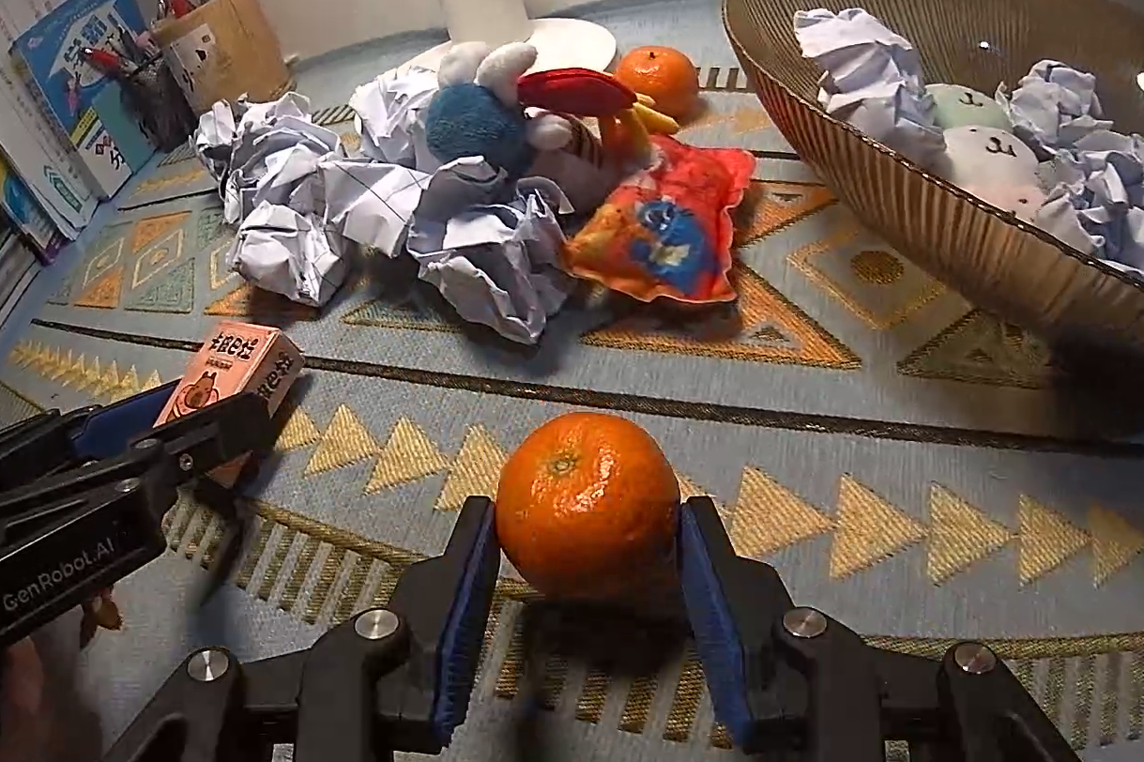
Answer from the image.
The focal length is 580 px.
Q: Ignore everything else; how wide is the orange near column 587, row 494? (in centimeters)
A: 3.7 cm
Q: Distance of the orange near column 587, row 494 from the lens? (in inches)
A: 4.2 in
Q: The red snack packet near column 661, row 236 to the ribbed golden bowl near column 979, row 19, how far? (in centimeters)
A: 24.3 cm
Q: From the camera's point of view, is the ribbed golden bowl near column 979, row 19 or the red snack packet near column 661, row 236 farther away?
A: the ribbed golden bowl
